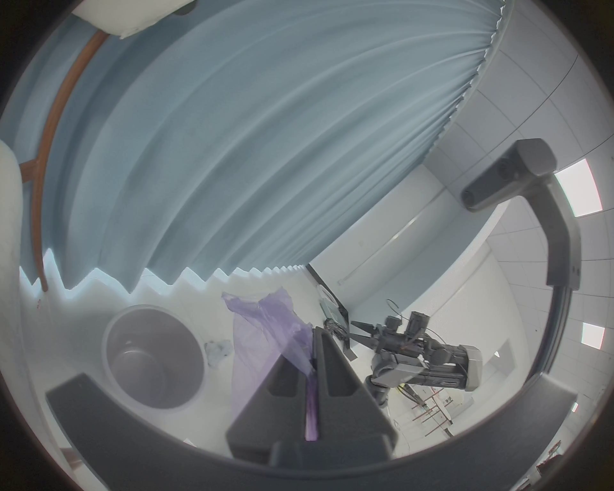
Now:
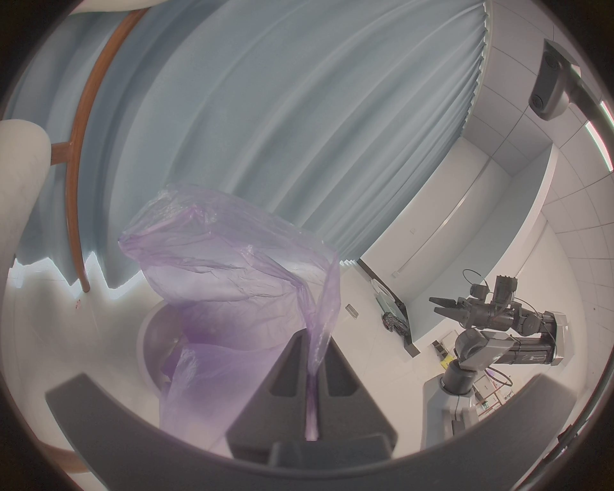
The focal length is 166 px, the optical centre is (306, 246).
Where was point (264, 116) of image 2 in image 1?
[216, 148]
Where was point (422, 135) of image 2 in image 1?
[380, 162]
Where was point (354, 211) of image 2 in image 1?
[303, 224]
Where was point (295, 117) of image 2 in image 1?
[251, 143]
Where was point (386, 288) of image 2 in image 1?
[331, 294]
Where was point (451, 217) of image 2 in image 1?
[398, 235]
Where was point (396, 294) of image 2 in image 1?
[340, 301]
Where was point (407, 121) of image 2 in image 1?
[366, 150]
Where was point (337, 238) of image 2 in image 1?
[285, 247]
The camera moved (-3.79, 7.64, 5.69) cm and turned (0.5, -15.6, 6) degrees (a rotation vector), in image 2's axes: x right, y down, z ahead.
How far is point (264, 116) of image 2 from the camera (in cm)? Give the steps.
Same point in image 1: (216, 148)
Lens distortion: too large to triangulate
Depth: about 27.3 cm
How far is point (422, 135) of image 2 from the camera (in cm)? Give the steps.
Same point in image 1: (380, 162)
Lens distortion: too large to triangulate
Depth: about 82.3 cm
